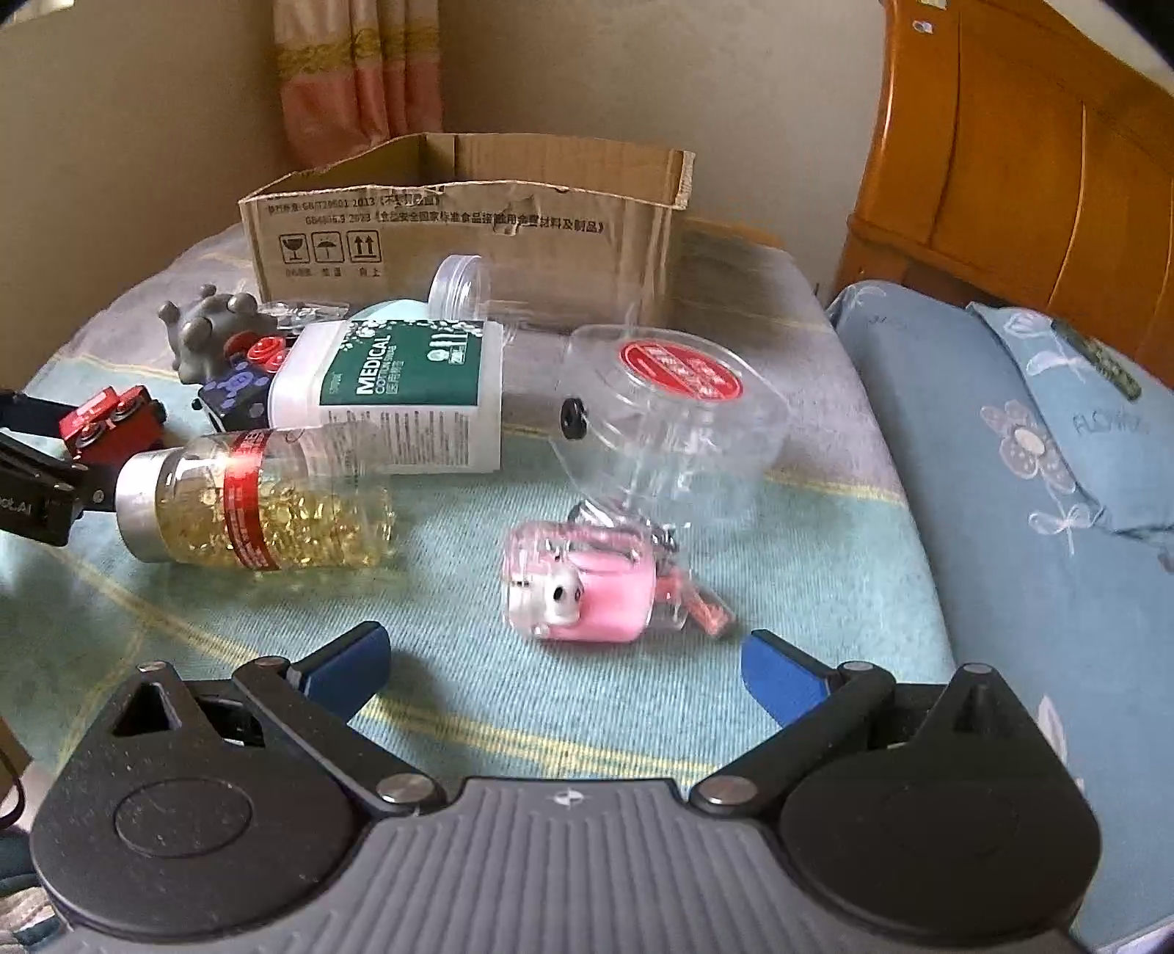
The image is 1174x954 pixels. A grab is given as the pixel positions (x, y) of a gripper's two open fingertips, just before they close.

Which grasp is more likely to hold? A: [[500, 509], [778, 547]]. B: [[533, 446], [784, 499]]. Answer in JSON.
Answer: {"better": "B", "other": "slips"}

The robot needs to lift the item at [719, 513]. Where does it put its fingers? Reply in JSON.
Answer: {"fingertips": [[533, 434], [779, 502]]}

